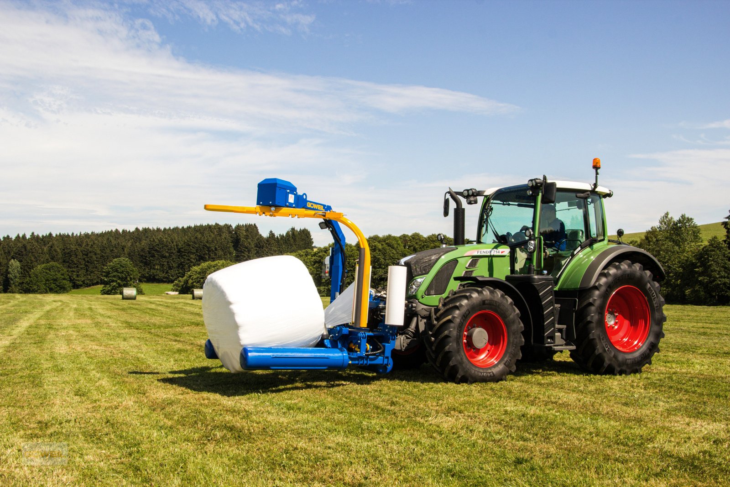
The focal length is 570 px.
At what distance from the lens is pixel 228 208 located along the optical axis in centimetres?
672

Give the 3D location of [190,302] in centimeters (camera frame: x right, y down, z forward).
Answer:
(-1035, 353, 3394)

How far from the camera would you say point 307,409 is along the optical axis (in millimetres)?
6000

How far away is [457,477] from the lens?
4039 mm

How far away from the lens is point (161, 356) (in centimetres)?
1042

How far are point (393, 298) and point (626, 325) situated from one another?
4.26 meters

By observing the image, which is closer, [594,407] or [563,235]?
[594,407]

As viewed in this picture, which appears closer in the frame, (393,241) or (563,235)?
(563,235)

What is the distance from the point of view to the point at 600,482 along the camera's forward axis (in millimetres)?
3930

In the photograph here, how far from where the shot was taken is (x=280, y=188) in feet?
22.3

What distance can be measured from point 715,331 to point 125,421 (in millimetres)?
15391

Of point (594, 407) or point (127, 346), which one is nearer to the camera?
point (594, 407)

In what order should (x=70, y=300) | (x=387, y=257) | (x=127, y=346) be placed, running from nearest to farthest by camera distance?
(x=127, y=346) < (x=70, y=300) < (x=387, y=257)

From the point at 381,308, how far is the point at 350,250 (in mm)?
25862

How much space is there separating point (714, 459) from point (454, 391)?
9.51 ft

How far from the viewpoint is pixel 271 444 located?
4762 mm

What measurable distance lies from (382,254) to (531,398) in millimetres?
48307

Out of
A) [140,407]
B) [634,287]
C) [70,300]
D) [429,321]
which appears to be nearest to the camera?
[140,407]

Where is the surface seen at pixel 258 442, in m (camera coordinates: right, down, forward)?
(-0.90, 1.68, 4.82)

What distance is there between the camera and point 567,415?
5.77 meters

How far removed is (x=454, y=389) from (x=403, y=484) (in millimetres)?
3166

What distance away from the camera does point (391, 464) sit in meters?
4.28

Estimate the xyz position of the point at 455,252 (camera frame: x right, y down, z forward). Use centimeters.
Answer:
(127, 13, 799)
